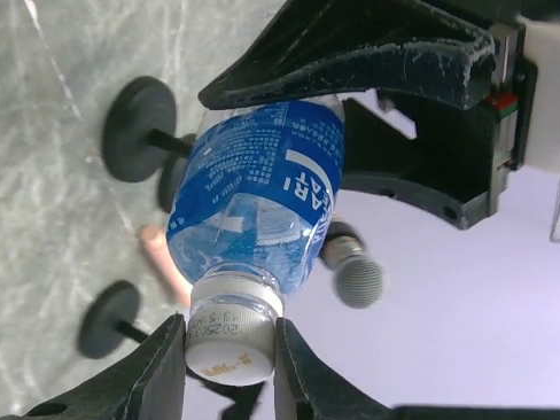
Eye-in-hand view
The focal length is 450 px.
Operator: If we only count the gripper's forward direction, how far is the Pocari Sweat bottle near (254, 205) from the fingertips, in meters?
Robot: It's 0.041 m.
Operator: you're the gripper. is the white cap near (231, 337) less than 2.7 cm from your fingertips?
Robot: Yes.
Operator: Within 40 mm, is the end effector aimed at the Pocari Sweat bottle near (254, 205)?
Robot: Yes.
